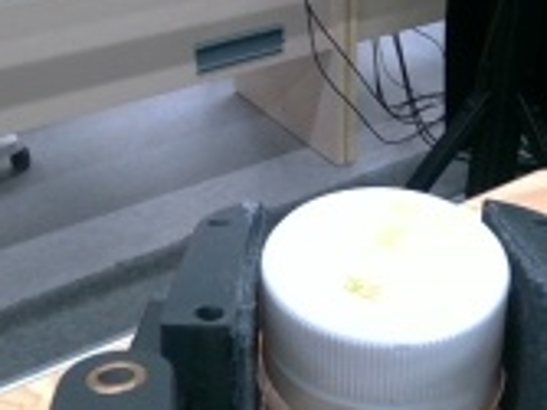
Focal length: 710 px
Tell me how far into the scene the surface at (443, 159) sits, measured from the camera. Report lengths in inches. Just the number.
61.3

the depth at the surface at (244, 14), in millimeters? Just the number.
1521

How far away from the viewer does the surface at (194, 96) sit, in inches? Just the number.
88.6

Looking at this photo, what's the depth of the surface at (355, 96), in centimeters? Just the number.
178.7

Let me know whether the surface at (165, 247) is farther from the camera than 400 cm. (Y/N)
N

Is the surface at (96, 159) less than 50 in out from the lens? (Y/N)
N

